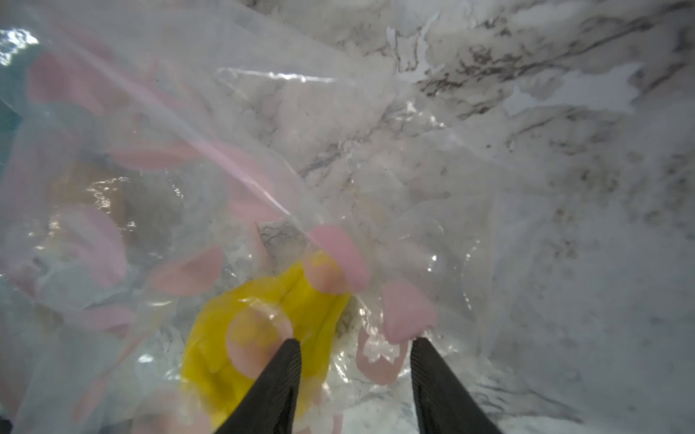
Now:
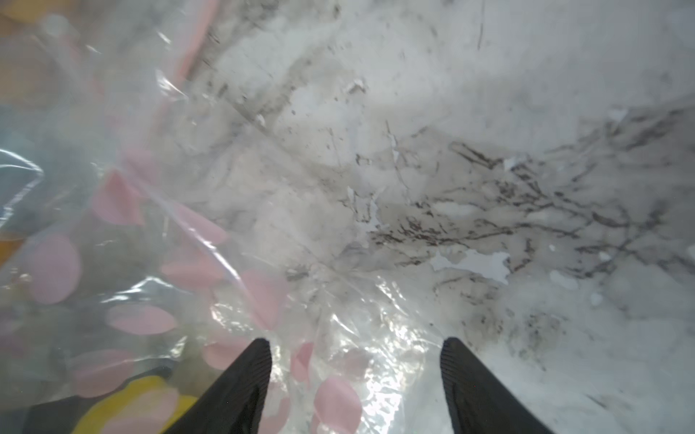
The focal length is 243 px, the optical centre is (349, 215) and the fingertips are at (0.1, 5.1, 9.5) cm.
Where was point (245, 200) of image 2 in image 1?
[269, 81]
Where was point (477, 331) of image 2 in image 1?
[574, 193]
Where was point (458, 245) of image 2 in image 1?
[550, 69]
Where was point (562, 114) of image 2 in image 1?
out of view
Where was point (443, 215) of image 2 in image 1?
[528, 29]
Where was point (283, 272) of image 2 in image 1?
[313, 158]
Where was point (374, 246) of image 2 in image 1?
[423, 99]
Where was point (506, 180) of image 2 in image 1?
out of view
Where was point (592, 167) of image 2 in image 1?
out of view
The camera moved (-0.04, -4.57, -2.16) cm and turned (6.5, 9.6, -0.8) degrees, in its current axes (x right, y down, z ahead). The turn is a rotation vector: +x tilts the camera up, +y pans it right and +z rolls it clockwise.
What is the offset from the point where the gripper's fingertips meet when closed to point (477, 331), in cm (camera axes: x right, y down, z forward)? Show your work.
In image 1: (574, 193)
Lens distortion: small, but non-square pixels can throw off triangulation
Depth by eye ≈ 11.1 cm
Right of the camera ≈ 5.9 cm
Down from the camera ≈ 4.9 cm
Offset = (right, down, depth) − fingertips = (5.9, 4.9, 11.1) − (0.1, 5.1, 9.5) = (5.8, -0.2, 1.6) cm
Between the fingers? no
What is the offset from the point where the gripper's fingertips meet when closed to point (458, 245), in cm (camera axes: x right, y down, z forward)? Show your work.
In image 1: (550, 69)
Lens distortion: small
With the camera's turn undone = (550, 69) rotated by (-6.5, -9.6, 0.8) degrees = (482, 119)
Parallax in y = 119 − 245 = -126 px
Pixels from centre = 119 − 215 = -96 px
Depth = (focal length × move down − pixels from centre × move ahead) / parallax = (243 × (-4.57) − (-96) × (-2.16)) / (-126) = (-1110.51 − 207.36) / (-126) = -1317.87 / (-126) = 10.5 cm
Right of the camera = (x − centre x) × depth / focal length = (458 − 349) × 10.5 / 243 = 4.7 cm
Down from the camera = (y − centre y) × depth / focal length = (245 − 215) × 10.5 / 243 = 1.3 cm
Offset = (right, down, depth) − fingertips = (4.7, 1.3, 10.5) − (0.1, 5.1, 9.5) = (4.6, -3.8, 1.0) cm
Between the fingers? no
